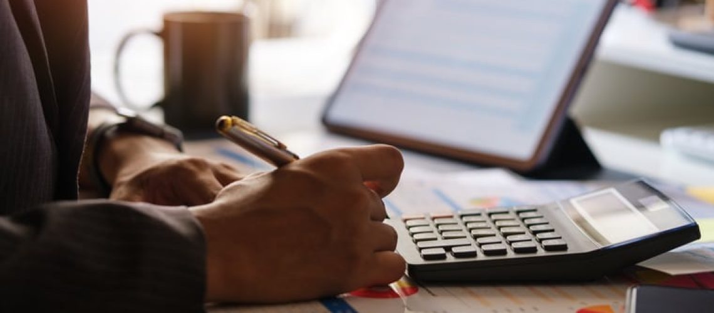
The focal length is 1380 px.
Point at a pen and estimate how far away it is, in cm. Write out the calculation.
Pixel: (255, 140)
Edges: (217, 119), (292, 161)
Size in the image = √((292 - 217)² + (161 - 119)²) = 86 px
Physical size ≈ 4.7 cm
Distance from the camera = focal length · physical size / size in the image = 1380 · 4.7 / 86 = 75.4 cm
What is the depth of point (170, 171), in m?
0.882
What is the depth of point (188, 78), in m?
1.085
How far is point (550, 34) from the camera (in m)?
1.059
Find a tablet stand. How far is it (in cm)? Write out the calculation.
Pixel: (569, 158)
Edges: (528, 178), (587, 145)
Size in the image = √((587 - 528)² + (178 - 145)²) = 68 px
Physical size ≈ 5.0 cm
Distance from the camera = focal length · physical size / size in the image = 1380 · 5.0 / 68 = 101.5 cm
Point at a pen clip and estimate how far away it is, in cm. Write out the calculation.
Pixel: (258, 133)
Edges: (231, 118), (286, 149)
Size in the image = √((286 - 231)² + (149 - 118)²) = 63 px
Physical size ≈ 3.5 cm
Distance from the camera = focal length · physical size / size in the image = 1380 · 3.5 / 63 = 76.7 cm
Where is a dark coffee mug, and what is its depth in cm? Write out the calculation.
Pixel: (200, 68)
Edges: (184, 131), (213, 13)
Size in the image = √((213 - 184)² + (131 - 13)²) = 122 px
Physical size ≈ 9.6 cm
Distance from the camera = focal length · physical size / size in the image = 1380 · 9.6 / 122 = 108.6 cm
